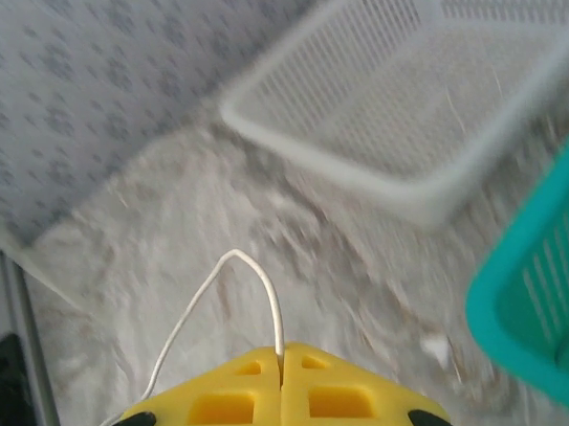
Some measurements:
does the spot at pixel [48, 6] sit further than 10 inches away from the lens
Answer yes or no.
yes
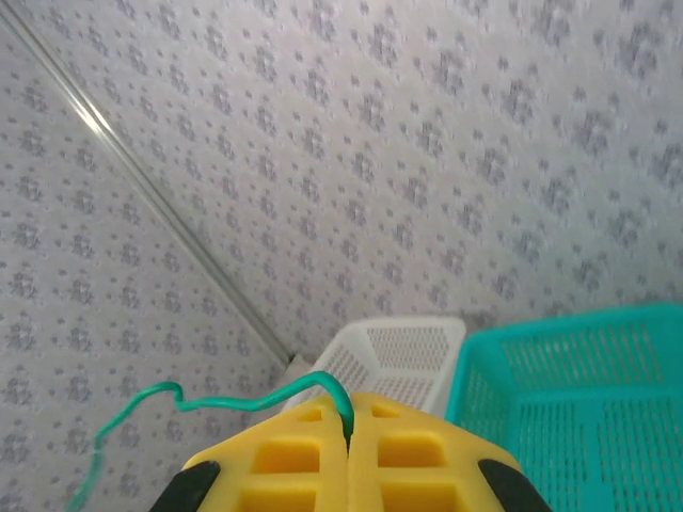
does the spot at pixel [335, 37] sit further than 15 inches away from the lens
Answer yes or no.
yes
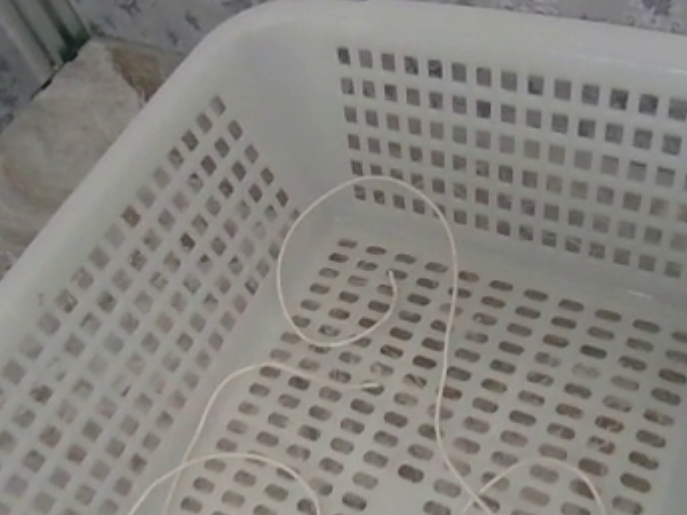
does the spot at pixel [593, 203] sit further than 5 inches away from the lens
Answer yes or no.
yes
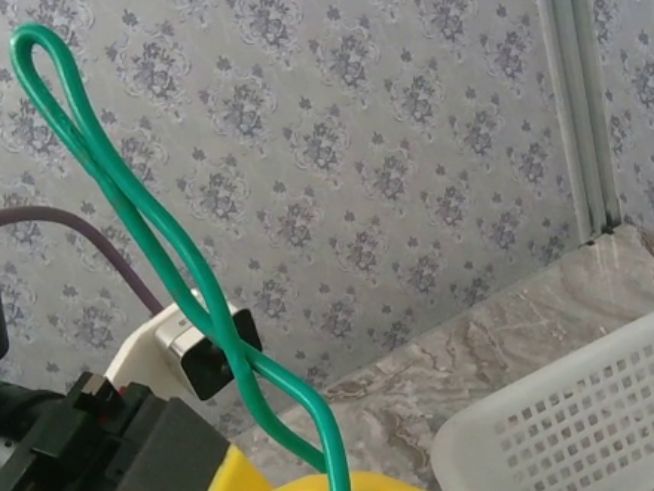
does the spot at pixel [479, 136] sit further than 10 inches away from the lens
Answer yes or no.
yes
